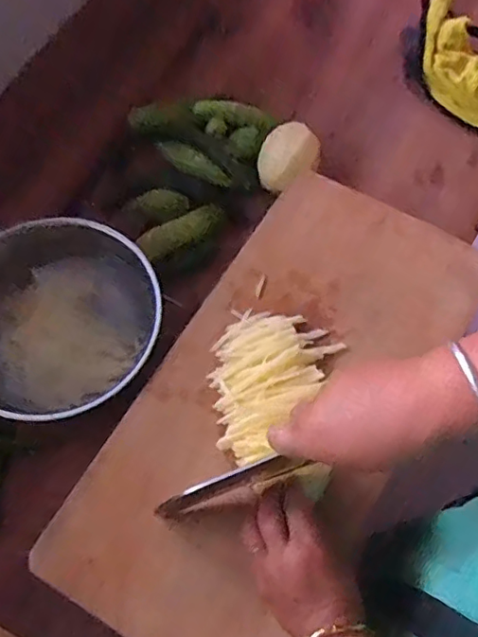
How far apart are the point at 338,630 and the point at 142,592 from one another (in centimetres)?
16.9

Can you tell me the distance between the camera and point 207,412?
0.509m

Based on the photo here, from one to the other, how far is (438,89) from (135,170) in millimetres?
394

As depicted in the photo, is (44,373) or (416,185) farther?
(416,185)

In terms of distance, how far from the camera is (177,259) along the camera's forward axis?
24.97 inches

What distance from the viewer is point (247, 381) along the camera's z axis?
498 millimetres

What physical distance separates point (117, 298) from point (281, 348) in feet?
0.640

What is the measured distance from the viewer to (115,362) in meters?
0.589

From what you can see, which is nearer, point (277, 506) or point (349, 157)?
point (277, 506)

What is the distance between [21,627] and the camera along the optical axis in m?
0.502

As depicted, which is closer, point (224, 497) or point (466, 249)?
point (224, 497)

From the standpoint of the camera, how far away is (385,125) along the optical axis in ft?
2.342

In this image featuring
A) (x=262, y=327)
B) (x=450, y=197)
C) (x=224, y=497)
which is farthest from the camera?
(x=450, y=197)

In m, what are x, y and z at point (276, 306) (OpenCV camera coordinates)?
(0.038, -0.010, 0.556)

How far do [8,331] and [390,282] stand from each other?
38.2cm

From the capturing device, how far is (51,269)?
0.610m

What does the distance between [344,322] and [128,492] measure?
251 millimetres

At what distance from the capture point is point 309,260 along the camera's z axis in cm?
57.6

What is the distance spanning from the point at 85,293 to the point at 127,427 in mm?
164

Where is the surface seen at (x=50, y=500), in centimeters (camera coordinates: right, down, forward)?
(-18.6, 18.2, 56.2)

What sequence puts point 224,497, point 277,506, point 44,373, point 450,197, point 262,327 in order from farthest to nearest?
1. point 450,197
2. point 44,373
3. point 262,327
4. point 224,497
5. point 277,506

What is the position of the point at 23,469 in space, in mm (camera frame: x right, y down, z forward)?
(-214, 153, 570)

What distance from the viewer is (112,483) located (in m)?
0.495
